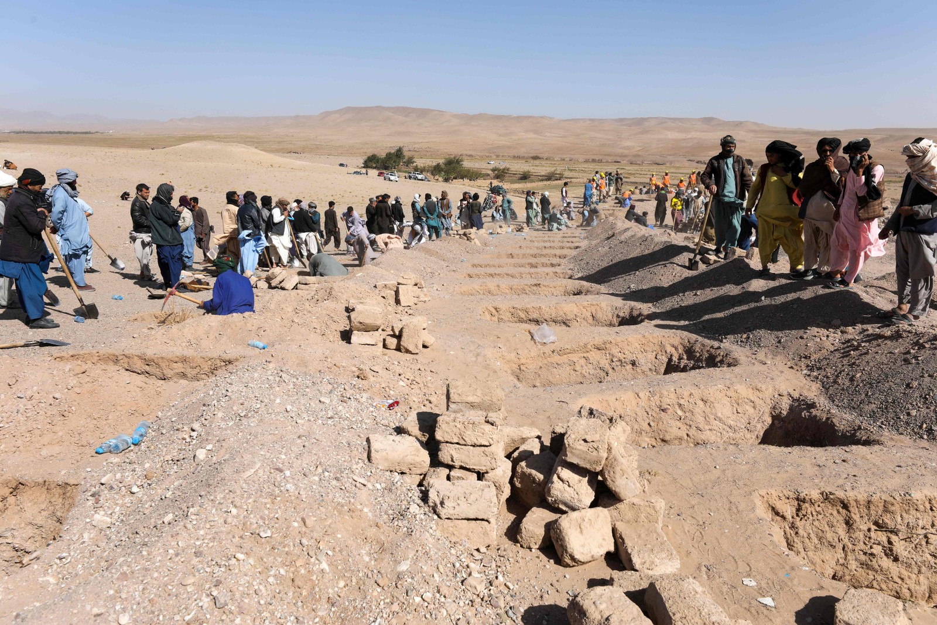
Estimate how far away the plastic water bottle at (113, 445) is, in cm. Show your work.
Edges: (97, 453), (130, 436)
Real span: about 32.0 cm
Span in pixels = sqrt((130 - 97)^2 + (453 - 436)^2) = 37 px
Focal length: about 570 px
Distance from the camera = focal length * real span / span in pixels = 570 * 32.0 / 37 = 493.0 cm
